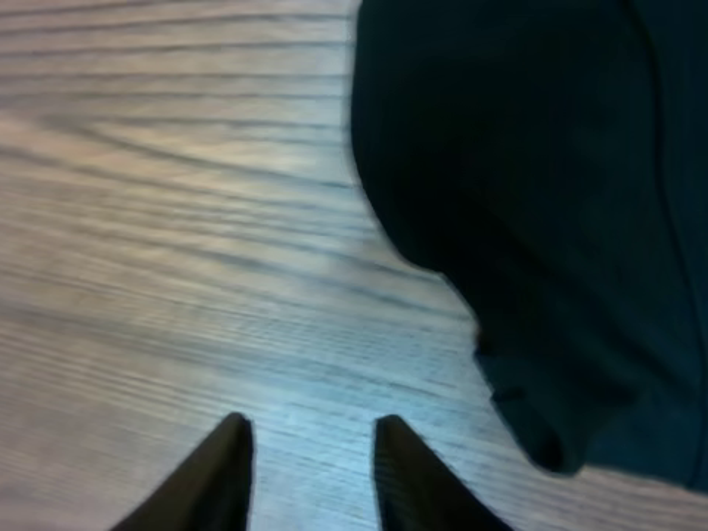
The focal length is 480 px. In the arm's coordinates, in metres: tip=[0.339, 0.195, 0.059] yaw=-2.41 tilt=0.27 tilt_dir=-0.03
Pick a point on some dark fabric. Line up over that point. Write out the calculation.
Dark fabric: pixel (570, 123)
Going straight down, the gripper lands at: (352, 318)
Offset right in the image ≈ 0.060 m
Offset up in the image ≈ 0.063 m
Image right, in the arm's axes = (cos(yaw), sin(yaw)) = (cos(-2.41), sin(-2.41)) = (-0.744, -0.668)
Image up, in the arm's axes = (-sin(yaw), cos(yaw)) = (0.668, -0.744)
Move = offset right × image right + offset up × image up = 0.060 × (-0.744, -0.668) + 0.063 × (0.668, -0.744) = (-0.003, -0.087) m
Target = tip + move = (0.339, 0.195) + (-0.003, -0.087) = (0.336, 0.108) m
Distance to move = √((-0.003)² + (-0.087)²) = 0.087 m
Lined up before the move (within 0.02 m)? 0.087 ≥ 0.02, so no
